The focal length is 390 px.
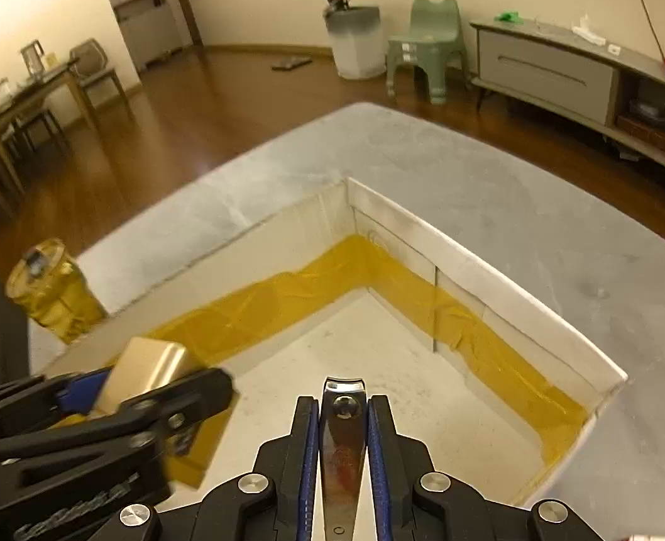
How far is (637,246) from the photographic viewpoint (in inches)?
12.86

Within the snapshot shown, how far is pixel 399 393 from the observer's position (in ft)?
0.895

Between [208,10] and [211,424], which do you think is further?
[208,10]

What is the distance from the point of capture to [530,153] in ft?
4.269

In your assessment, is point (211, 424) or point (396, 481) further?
point (211, 424)

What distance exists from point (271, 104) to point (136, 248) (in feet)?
6.117

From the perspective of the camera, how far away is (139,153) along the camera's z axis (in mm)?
2071

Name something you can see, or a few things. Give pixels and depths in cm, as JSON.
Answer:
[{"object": "silver nail clipper", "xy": [341, 457], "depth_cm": 9.8}]

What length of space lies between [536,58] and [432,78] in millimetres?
566

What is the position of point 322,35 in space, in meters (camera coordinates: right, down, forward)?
(-0.078, -1.793, 2.563)

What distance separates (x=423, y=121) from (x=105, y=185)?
193.0 cm

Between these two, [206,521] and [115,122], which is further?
[115,122]

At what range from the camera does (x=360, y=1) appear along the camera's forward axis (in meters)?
2.002

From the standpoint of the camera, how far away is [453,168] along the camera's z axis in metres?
0.473

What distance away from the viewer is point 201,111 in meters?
2.320

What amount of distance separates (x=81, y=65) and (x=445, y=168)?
4.182m

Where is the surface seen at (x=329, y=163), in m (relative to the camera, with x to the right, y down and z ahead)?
(-0.005, -0.151, 0.534)

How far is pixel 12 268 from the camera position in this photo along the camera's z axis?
1557mm
